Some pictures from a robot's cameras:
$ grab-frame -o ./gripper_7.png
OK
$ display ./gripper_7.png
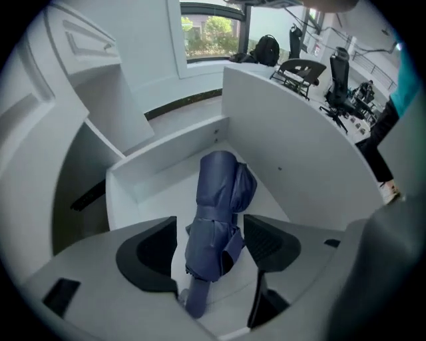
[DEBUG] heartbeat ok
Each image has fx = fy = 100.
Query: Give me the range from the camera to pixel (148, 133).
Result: About 77 cm
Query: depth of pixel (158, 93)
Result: About 78 cm
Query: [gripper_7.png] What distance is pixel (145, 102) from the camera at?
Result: About 79 cm
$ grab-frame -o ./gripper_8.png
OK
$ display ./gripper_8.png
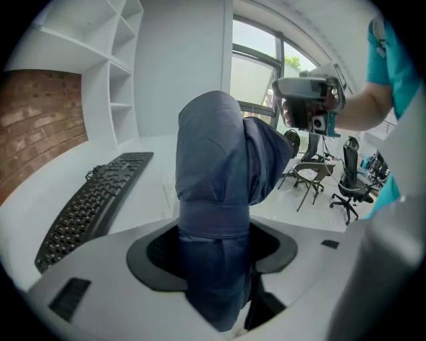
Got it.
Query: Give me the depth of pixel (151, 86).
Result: About 72 cm
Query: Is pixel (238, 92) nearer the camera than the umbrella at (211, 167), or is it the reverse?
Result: The umbrella at (211, 167)
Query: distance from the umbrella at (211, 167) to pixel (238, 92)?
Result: About 170 cm
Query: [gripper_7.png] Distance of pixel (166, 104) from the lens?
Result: About 91 cm
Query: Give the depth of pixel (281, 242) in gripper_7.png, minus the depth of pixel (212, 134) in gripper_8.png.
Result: -4 cm
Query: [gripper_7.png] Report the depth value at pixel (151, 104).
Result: About 83 cm
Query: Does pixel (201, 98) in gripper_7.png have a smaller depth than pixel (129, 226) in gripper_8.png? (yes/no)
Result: No
